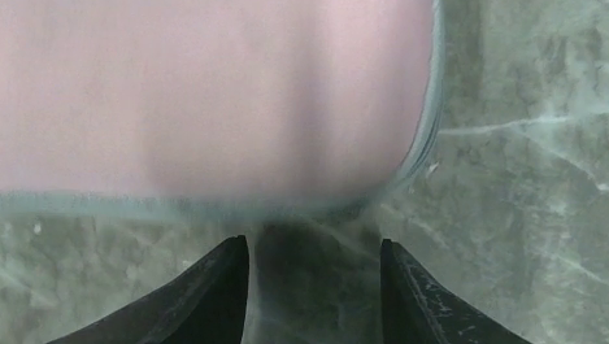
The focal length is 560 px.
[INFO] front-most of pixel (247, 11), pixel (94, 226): pixel (247, 11)
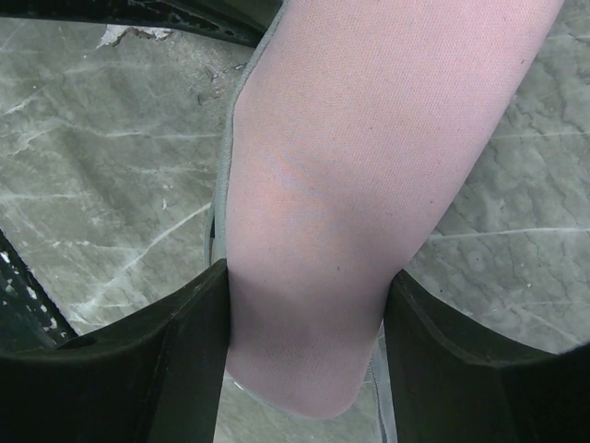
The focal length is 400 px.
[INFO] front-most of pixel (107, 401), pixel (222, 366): pixel (107, 401)
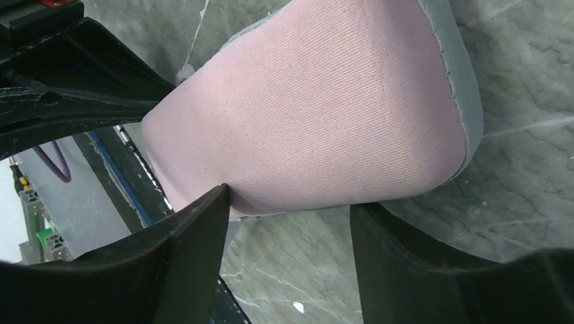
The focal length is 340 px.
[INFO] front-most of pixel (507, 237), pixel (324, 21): pixel (324, 21)
